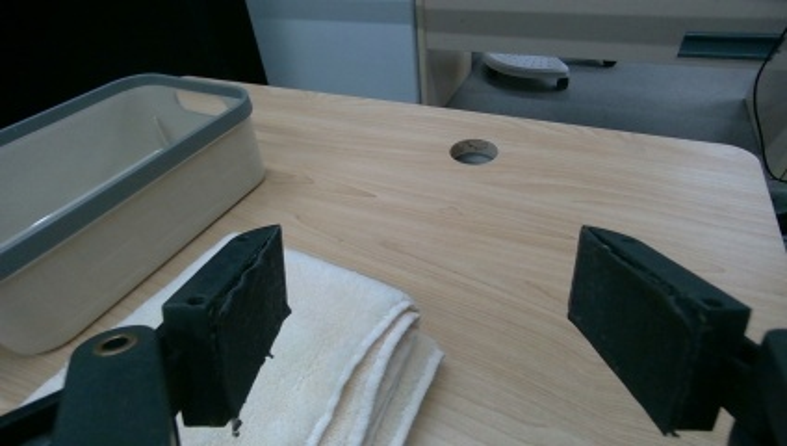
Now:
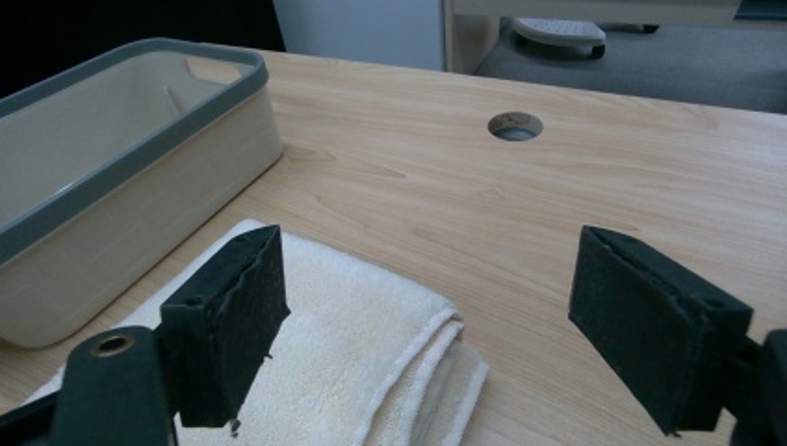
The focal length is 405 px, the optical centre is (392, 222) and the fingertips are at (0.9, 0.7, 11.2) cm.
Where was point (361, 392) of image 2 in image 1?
[332, 370]
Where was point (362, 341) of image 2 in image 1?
[334, 329]
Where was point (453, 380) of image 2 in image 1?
[412, 362]
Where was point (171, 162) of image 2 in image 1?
[164, 184]
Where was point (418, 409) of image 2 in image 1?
[380, 382]
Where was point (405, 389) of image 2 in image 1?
[369, 366]
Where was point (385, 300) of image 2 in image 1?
[353, 295]
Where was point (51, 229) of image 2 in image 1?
[57, 242]
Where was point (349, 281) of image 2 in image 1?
[323, 281]
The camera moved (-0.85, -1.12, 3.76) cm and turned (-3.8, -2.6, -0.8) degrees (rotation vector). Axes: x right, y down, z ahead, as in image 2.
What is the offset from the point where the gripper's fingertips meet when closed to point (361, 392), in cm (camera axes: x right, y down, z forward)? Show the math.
In image 1: (332, 370)
Lens distortion: small
Without the rotation = (332, 370) rotated by (3.8, 2.6, 0.8) degrees = (350, 339)
Parallax in y = 339 - 392 = -53 px
Pixels from centre = 339 - 222 = 117 px
Depth = (focal length × move down - pixels from centre × move ahead) / parallax = (405 × (-1.12) - 117 × 3.76) / (-53) = (-453.6 - 439.92) / (-53) = -893.52 / (-53) = 16.9 cm
Right of the camera = (x - centre x) × depth / focal length = (361 - 392) × 16.9 / 405 = -1.3 cm
Down from the camera = (y - centre y) × depth / focal length = (392 - 222) × 16.9 / 405 = 7.1 cm
From the fingertips = (right, down, depth) - fingertips = (-1.3, 7.1, 16.9) - (0.9, 0.7, 11.2) = (-2.2, 6.4, 5.7) cm
Between the fingers? no
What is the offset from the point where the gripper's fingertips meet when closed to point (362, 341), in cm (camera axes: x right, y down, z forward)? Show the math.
In image 1: (334, 329)
Lens distortion: small
Without the rotation = (334, 329) rotated by (3.8, 2.6, 0.8) degrees = (352, 300)
Parallax in y = 300 - 341 = -41 px
Pixels from centre = 300 - 222 = 78 px
Depth = (focal length × move down - pixels from centre × move ahead) / parallax = (405 × (-1.12) - 78 × 3.76) / (-41) = (-453.6 - 293.28) / (-41) = -746.88 / (-41) = 18.2 cm
Right of the camera = (x - centre x) × depth / focal length = (362 - 392) × 18.2 / 405 = -1.3 cm
Down from the camera = (y - centre y) × depth / focal length = (341 - 222) × 18.2 / 405 = 5.3 cm
From the fingertips = (right, down, depth) - fingertips = (-1.3, 5.3, 18.2) - (0.9, 0.7, 11.2) = (-2.2, 4.6, 7.0) cm
Between the fingers? no
